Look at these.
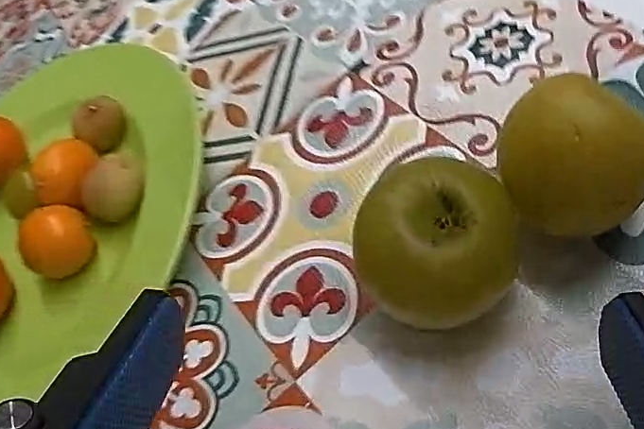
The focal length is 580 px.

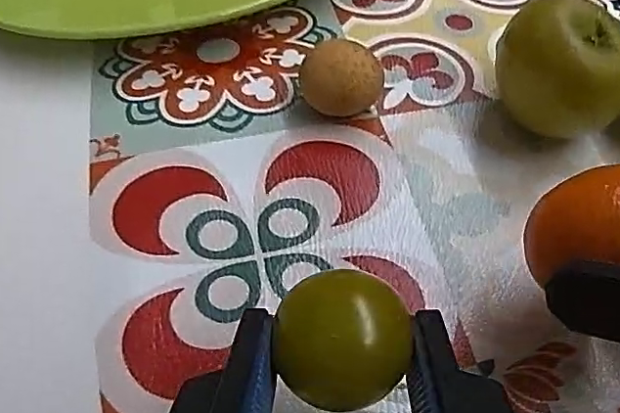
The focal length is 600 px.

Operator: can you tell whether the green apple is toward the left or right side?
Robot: right
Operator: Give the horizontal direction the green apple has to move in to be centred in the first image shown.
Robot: left
